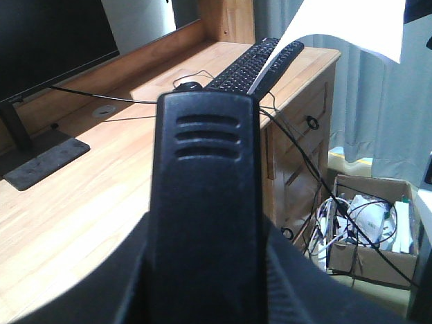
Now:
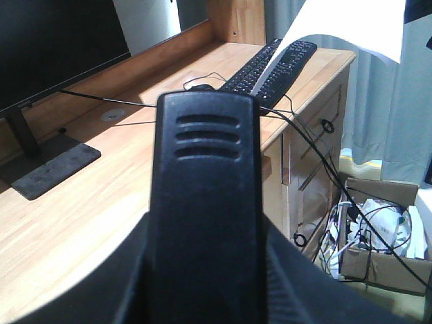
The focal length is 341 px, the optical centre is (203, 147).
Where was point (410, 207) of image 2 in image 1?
[396, 203]
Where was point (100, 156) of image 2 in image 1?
[88, 149]
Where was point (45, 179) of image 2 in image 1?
[35, 171]
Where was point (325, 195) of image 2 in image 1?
[314, 191]
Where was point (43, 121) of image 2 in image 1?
[36, 117]
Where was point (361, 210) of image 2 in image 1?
[350, 205]
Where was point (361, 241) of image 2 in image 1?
[348, 236]
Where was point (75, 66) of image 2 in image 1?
[64, 63]
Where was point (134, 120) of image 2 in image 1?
[124, 115]
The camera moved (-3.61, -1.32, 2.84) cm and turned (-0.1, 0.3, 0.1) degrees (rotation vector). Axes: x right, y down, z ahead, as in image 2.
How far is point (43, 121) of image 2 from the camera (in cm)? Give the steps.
In image 1: (36, 117)
Lens distortion: small
With the camera's turn undone = (36, 117) rotated by (0.1, -0.3, -0.1) degrees = (34, 117)
Parallax in x = 34 − 43 = -9 px, too small to triangulate
Estimated depth ≈ 81.8 cm
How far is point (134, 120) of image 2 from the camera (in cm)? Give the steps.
In image 1: (124, 115)
Lens distortion: small
With the camera's turn undone = (124, 115) rotated by (0.1, -0.3, -0.1) degrees = (122, 114)
Parallax in x = 122 − 134 = -12 px
Pixels from centre = 122 − 203 = -81 px
Depth = (focal length × move right − pixels from centre × move ahead) / parallax = (341 × (-3.61) − (-81) × 2.84) / (-12) = (-1231.01 − (-230.04)) / (-12) = -1000.97 / (-12) = 83.4 cm
